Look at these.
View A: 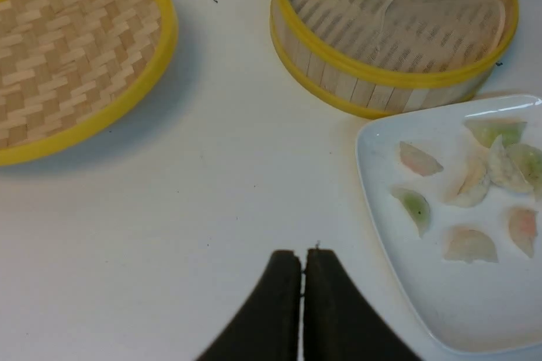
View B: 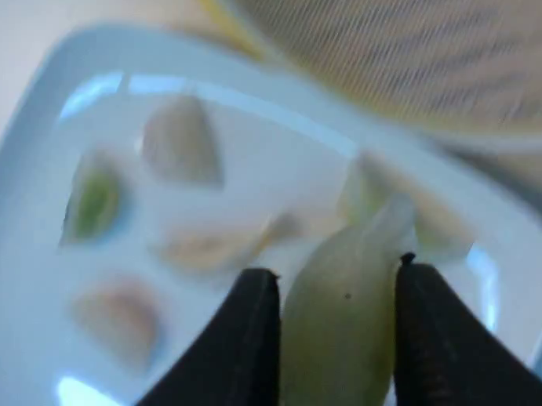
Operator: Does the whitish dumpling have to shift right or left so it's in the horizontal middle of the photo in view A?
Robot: left
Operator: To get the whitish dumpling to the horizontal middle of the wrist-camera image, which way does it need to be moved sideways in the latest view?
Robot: right
